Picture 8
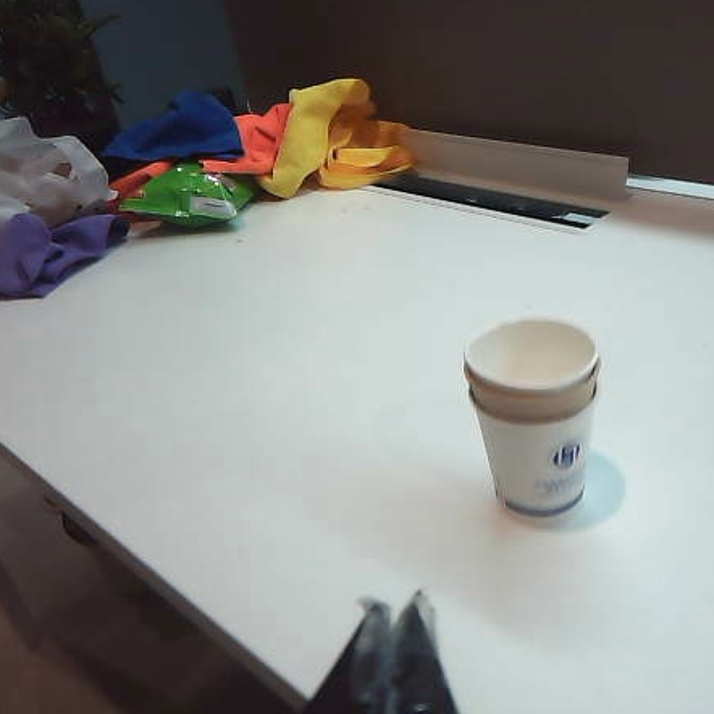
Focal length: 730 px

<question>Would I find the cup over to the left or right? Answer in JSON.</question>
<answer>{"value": "right"}</answer>
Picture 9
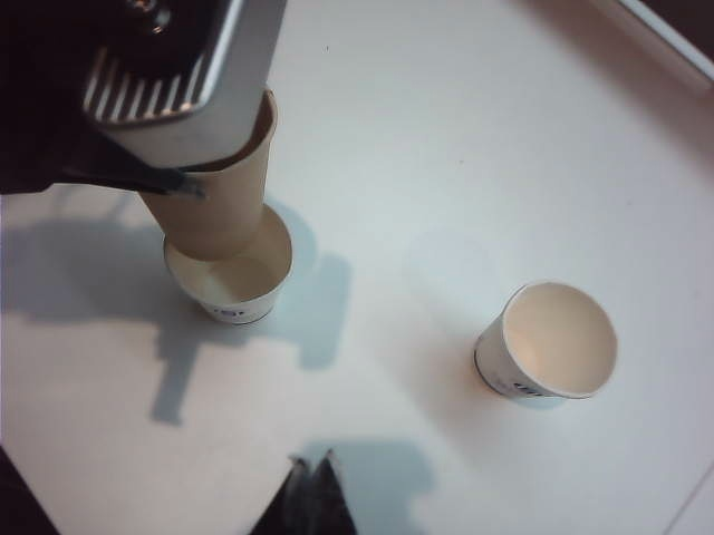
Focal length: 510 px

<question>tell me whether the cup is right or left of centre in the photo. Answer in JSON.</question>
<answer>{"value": "right"}</answer>
